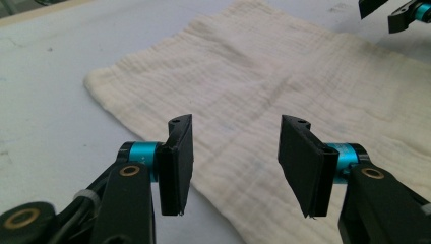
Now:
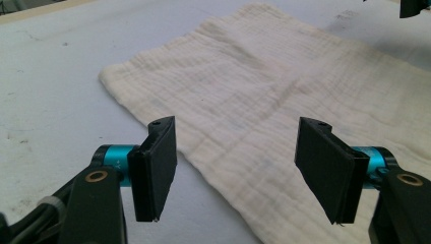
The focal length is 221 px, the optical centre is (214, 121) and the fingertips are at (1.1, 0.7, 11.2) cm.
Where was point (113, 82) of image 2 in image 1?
[99, 87]
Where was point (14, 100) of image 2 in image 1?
out of view
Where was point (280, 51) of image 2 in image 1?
[271, 48]
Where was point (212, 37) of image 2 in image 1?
[201, 36]
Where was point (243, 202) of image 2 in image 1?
[233, 209]
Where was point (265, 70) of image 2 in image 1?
[256, 68]
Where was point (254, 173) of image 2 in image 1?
[244, 177]
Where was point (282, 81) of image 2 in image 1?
[273, 79]
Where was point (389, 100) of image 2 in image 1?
[385, 94]
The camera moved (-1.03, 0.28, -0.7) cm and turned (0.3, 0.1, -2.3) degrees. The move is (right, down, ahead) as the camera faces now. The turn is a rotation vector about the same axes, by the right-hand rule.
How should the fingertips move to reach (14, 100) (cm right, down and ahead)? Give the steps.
In image 1: out of view, so can't triangulate
Depth by eye ≈ 20.0 cm
Right of the camera ≈ -18.3 cm
Down from the camera ≈ -1.9 cm
Offset = (right, down, depth) - fingertips = (-18.3, -1.9, 20.0) - (1.1, 0.7, 11.2) = (-19.4, -2.6, 8.8) cm
Would the fingertips close on that exact spot? no
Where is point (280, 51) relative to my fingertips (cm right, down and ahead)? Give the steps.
In image 1: (271, 48)
Lens distortion: small
Corrected for the turn = (271, 48) rotated by (-0.3, -0.1, 2.3) degrees = (273, 52)
Parallax in x = 273 - 280 = -7 px, too small to triangulate
Depth by eye ≈ 29.2 cm
Right of the camera = (x - centre x) × depth / focal length = (280 - 214) × 29.2 / 221 = 8.7 cm
Down from the camera = (y - centre y) × depth / focal length = (51 - 121) × 29.2 / 221 = -9.2 cm
Offset = (right, down, depth) - fingertips = (8.7, -9.2, 29.2) - (1.1, 0.7, 11.2) = (7.6, -9.9, 18.0) cm
Would the fingertips close on that exact spot? no
